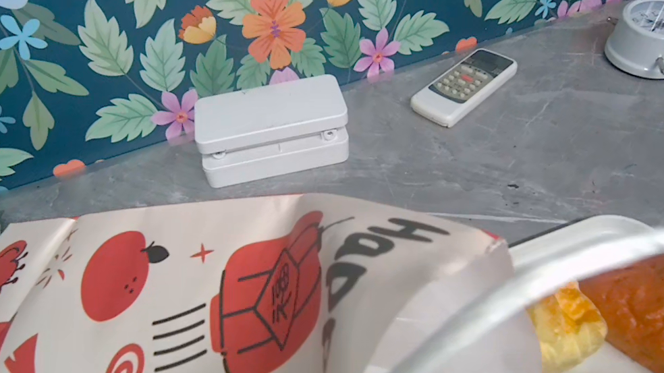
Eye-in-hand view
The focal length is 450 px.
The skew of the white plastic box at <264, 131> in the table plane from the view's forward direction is 82°.
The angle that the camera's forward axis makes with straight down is 47°.
